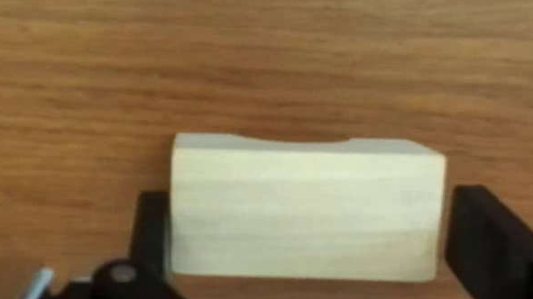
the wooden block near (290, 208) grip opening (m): 0.03
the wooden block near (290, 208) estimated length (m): 0.06
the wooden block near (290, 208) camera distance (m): 0.16
